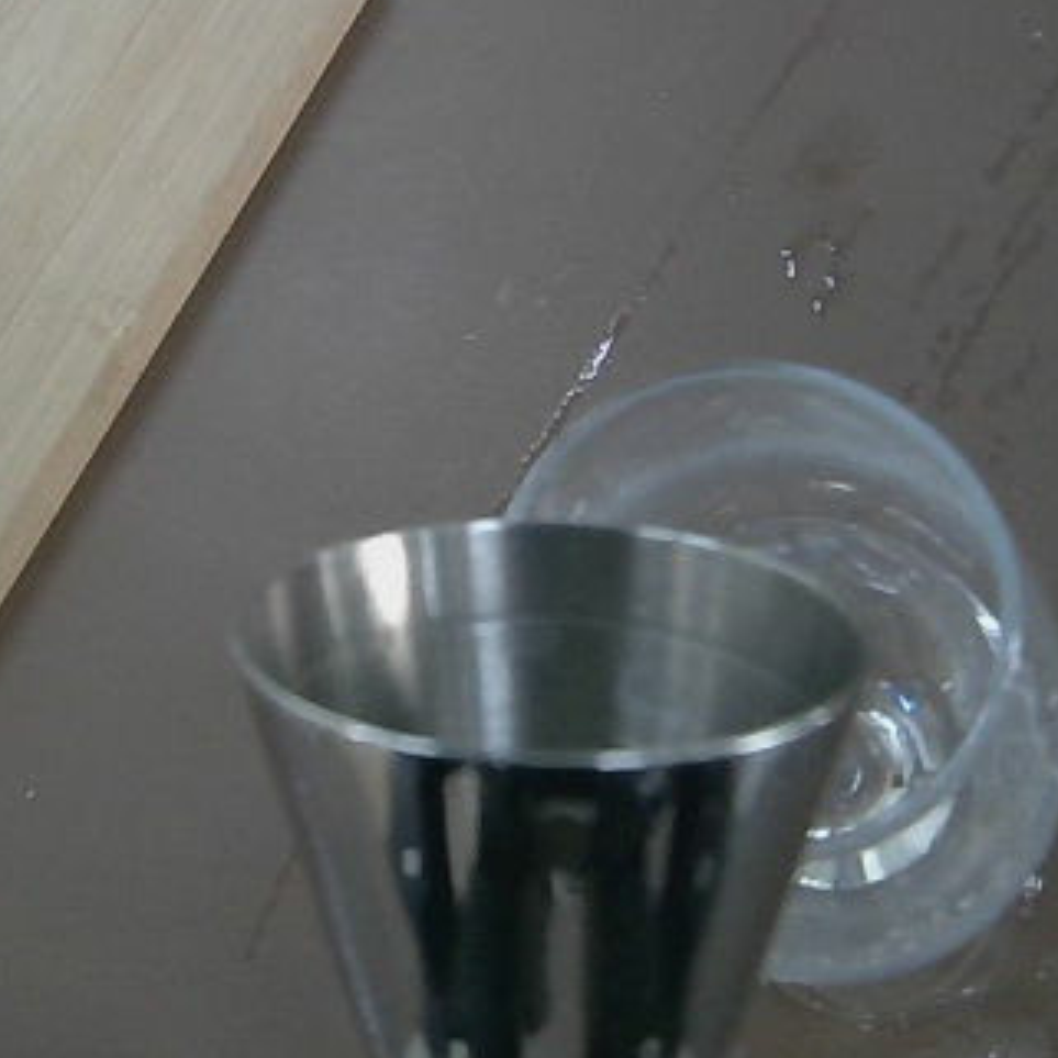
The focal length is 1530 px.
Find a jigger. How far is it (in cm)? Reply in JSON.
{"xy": [641, 657], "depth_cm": 18.1}
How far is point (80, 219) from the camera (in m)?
0.482
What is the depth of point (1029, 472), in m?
0.370
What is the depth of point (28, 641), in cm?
44.0
